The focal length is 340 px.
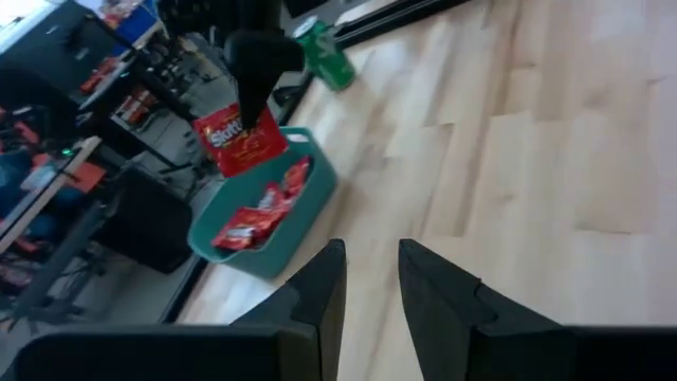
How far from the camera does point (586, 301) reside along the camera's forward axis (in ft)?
0.778

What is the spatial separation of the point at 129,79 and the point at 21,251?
1571mm

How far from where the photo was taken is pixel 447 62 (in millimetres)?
493

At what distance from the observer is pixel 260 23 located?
307mm

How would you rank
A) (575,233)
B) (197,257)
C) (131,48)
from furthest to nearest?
1. (131,48)
2. (197,257)
3. (575,233)

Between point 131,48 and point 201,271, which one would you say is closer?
point 201,271

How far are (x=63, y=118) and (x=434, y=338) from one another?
3704mm

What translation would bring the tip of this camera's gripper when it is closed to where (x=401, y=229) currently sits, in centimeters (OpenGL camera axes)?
(5.4, -1.9, -26.0)

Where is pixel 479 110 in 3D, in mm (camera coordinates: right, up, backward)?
(163, 98, -403)

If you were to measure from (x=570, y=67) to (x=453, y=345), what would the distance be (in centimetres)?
40.4

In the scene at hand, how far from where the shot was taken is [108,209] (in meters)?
2.174

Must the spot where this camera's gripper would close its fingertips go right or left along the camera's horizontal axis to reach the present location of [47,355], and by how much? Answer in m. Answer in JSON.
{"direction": "left", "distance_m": 0.041}

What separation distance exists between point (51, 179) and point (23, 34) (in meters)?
1.271

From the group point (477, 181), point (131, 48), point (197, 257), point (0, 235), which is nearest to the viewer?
point (477, 181)

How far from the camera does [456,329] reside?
0.065m

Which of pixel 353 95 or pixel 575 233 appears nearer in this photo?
pixel 575 233

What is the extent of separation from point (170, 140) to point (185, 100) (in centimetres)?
50.5

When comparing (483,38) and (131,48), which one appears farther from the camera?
(131,48)

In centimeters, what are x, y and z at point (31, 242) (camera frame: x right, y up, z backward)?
(-205.6, -32.7, -224.6)

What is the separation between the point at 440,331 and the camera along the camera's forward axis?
0.073 metres

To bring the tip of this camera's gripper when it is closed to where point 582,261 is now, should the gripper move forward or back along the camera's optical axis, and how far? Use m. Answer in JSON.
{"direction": "forward", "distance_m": 0.143}

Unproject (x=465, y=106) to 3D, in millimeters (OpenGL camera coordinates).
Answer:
(153, 107, -421)

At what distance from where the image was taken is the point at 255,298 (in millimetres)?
441

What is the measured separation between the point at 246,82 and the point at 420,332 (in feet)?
1.008

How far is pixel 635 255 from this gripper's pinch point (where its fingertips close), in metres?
0.233

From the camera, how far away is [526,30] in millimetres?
437

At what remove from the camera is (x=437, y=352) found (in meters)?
0.075
